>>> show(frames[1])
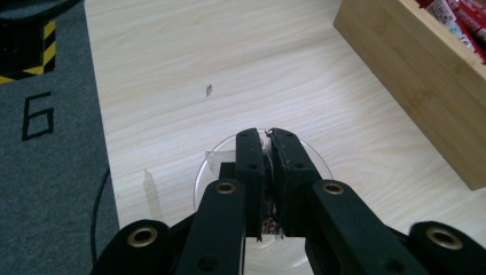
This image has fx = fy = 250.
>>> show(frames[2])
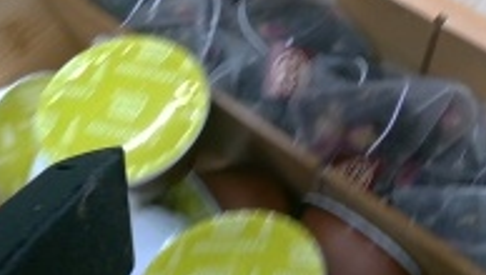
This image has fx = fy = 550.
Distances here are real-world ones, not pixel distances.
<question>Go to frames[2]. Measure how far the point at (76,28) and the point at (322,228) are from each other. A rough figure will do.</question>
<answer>135 mm</answer>
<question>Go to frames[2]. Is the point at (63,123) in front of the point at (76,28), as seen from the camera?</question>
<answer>yes</answer>
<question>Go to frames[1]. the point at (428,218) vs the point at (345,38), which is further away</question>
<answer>the point at (345,38)</answer>
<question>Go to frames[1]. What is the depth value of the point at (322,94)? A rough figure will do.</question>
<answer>265 mm</answer>
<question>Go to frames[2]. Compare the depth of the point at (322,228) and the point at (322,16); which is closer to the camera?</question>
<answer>the point at (322,228)</answer>
